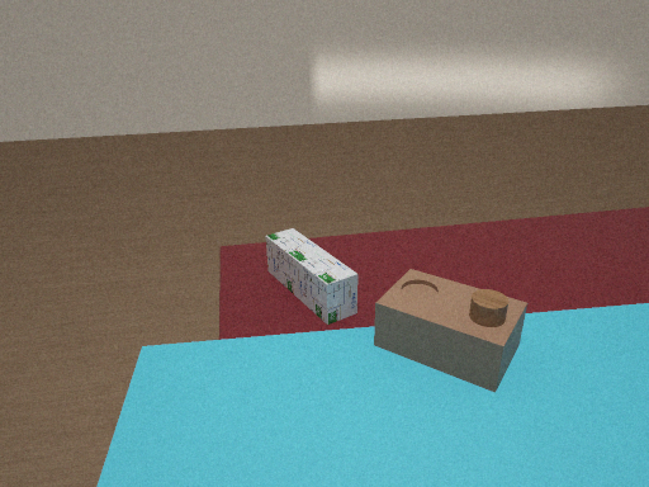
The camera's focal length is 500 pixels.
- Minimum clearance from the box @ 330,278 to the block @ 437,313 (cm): 4.8
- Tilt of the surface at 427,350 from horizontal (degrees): 90
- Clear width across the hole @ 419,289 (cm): 4.1
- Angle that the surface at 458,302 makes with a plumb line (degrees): 90
